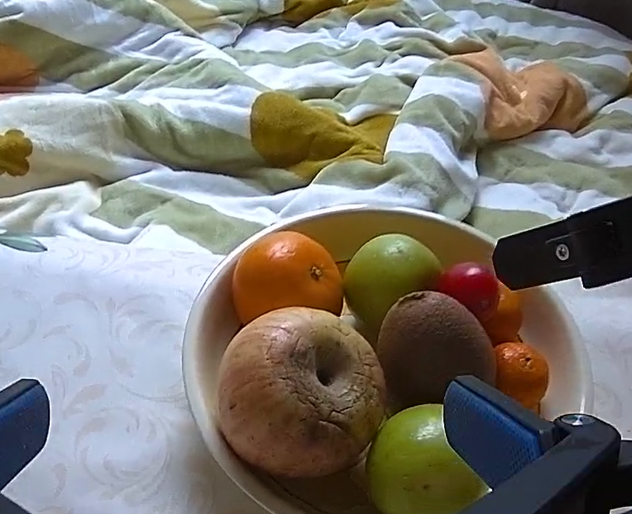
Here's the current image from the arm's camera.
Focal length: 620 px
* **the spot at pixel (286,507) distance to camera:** 225 mm
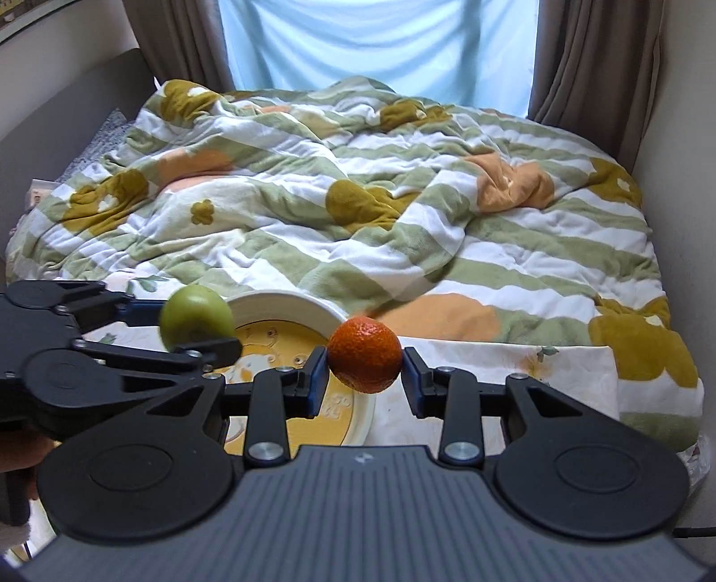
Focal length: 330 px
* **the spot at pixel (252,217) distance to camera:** 684 mm
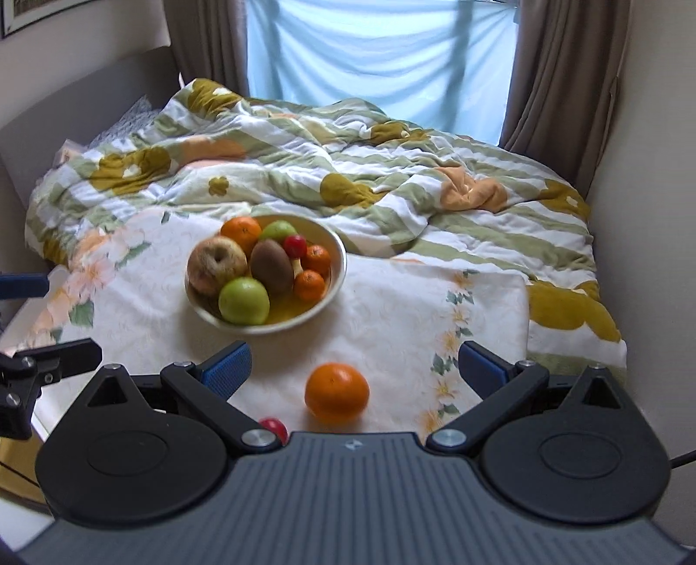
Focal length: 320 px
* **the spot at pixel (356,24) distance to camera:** 1170 mm
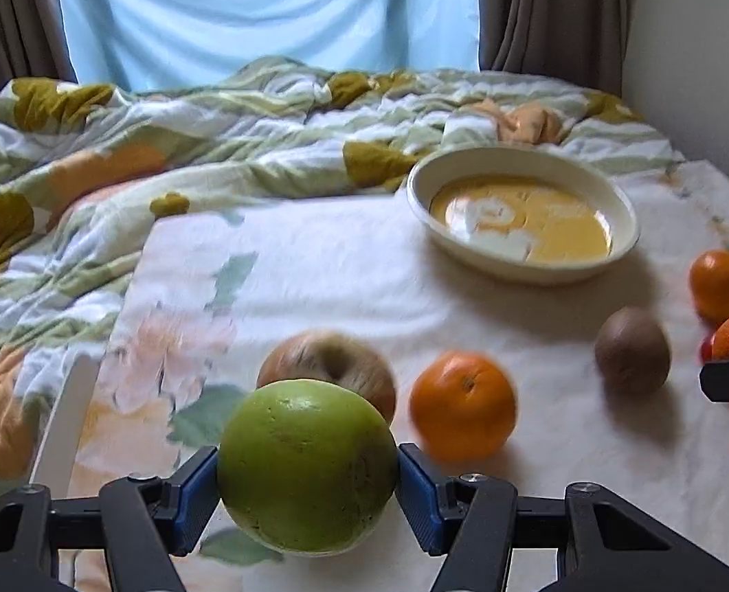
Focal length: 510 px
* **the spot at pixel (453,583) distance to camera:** 65 mm
